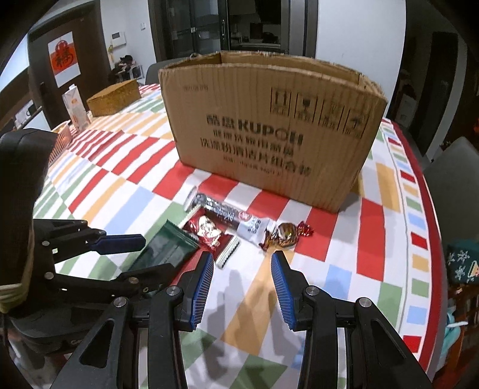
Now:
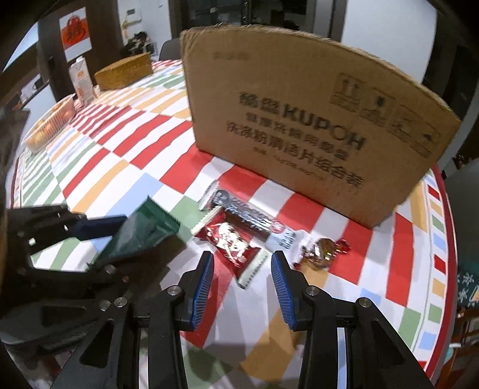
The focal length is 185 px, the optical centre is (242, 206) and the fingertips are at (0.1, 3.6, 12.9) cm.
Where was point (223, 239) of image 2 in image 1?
[201, 229]
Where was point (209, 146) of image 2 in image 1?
[190, 160]
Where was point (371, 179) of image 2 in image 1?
[317, 167]
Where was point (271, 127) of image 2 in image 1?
[232, 138]
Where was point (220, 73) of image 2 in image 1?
[189, 102]
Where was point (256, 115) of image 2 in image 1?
[220, 131]
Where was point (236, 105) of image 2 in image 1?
[205, 125]
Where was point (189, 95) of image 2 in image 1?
[170, 120]
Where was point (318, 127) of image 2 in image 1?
[266, 132]
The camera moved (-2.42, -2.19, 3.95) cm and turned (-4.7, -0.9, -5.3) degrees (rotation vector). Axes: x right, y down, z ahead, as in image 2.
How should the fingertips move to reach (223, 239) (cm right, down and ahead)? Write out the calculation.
Same point in image 1: (201, 229)
Lens distortion: small
Corrected for the turn = (201, 229) rotated by (4.7, 0.9, 5.3) degrees = (203, 210)
Shift in y = 210 - 239 = -29 px
Pixels from centre = 210 - 206 = 4 px
Depth = (focal length * move down - pixels from centre * move ahead) / shift = (185 * (-2.19) - 4 * 3.95) / (-29) = (-405.15 - 15.8) / (-29) = -420.95 / (-29) = 14.5 cm
Right of the camera = (x - centre x) * depth / focal length = (223 - 242) * 14.5 / 185 = -1.5 cm
Down from the camera = (y - centre y) * depth / focal length = (239 - 206) * 14.5 / 185 = 2.6 cm
Offset = (right, down, depth) - fingertips = (-1.5, 2.6, 14.5) - (0.1, 3.6, 12.9) = (-1.6, -1.0, 1.6) cm
Between the fingers? no
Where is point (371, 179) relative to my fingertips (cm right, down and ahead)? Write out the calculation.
Same point in image 1: (317, 167)
Lens distortion: too large to triangulate
Depth by eye ≈ 12.2 cm
Right of the camera ≈ 10.5 cm
Down from the camera ≈ -2.2 cm
Offset = (right, down, depth) - fingertips = (10.5, -2.2, 12.2) - (0.1, 3.6, 12.9) = (10.4, -5.8, -0.7) cm
Between the fingers? no
